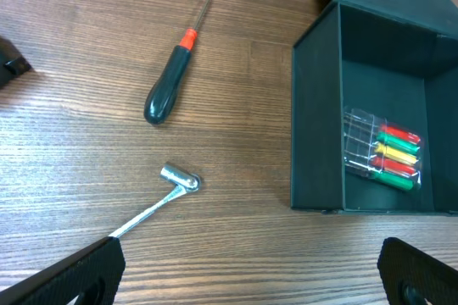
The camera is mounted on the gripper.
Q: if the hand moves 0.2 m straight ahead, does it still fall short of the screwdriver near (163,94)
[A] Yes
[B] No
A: B
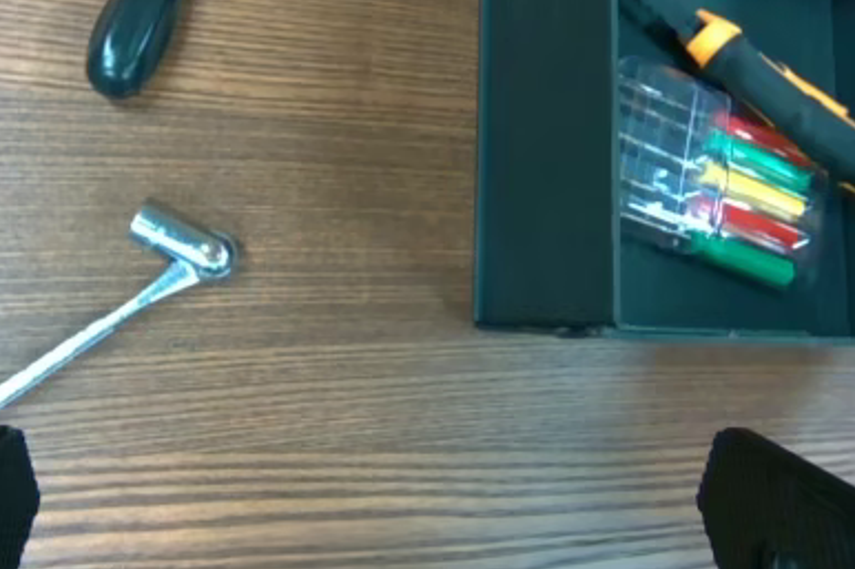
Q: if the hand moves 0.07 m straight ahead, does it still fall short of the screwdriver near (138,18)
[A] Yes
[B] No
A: A
